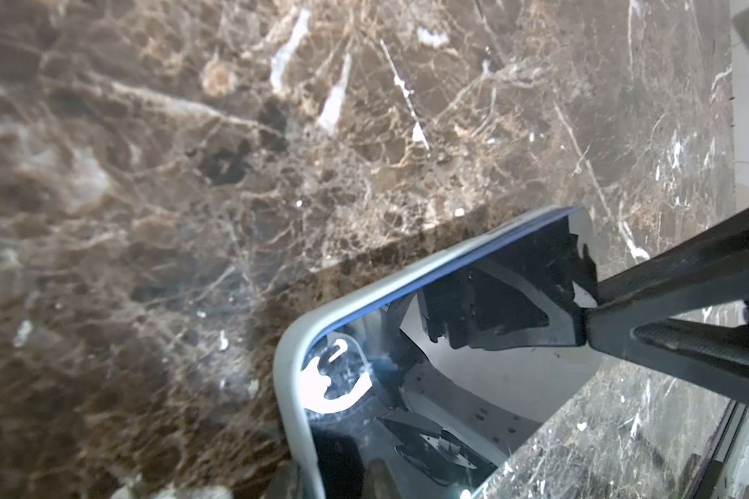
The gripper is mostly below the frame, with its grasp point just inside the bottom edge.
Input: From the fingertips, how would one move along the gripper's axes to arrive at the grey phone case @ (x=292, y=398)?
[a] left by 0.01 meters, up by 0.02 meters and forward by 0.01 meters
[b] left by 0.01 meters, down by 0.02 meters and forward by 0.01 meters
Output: a
